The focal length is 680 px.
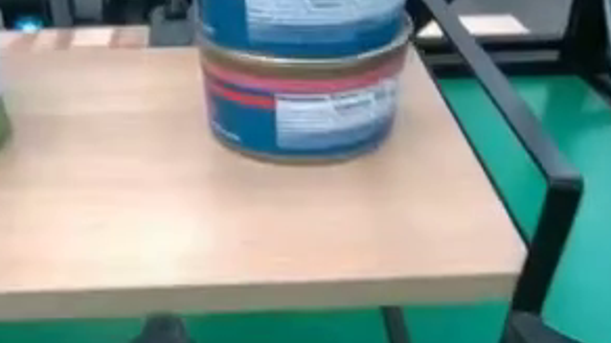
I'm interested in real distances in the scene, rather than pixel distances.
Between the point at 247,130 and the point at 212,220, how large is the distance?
0.04 metres

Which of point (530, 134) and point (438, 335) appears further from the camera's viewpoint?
point (438, 335)

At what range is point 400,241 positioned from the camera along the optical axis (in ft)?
0.76

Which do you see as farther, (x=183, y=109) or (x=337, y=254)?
(x=183, y=109)

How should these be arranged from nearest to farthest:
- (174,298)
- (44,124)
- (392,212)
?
(174,298)
(392,212)
(44,124)

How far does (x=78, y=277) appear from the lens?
0.21 meters

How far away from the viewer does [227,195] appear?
256 mm

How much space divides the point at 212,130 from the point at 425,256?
112 millimetres

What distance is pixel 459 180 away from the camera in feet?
0.88

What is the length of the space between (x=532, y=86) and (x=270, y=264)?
1.850 feet

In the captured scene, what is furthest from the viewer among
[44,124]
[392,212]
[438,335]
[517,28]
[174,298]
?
[517,28]

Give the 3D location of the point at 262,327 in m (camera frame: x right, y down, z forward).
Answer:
(-0.027, 0.096, 0.408)

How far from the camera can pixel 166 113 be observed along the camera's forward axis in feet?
1.04

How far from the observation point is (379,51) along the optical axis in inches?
10.11

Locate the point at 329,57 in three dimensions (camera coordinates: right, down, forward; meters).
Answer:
(0.008, -0.040, 0.248)

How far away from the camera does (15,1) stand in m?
2.02

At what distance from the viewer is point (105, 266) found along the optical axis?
0.22m

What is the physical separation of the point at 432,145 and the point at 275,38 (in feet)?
0.29

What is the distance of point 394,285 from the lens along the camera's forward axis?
0.22 metres

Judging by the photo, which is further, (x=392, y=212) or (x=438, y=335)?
(x=438, y=335)

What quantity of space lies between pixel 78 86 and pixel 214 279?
0.17 m

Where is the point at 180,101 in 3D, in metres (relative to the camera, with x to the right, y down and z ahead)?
(-0.060, -0.033, 0.327)
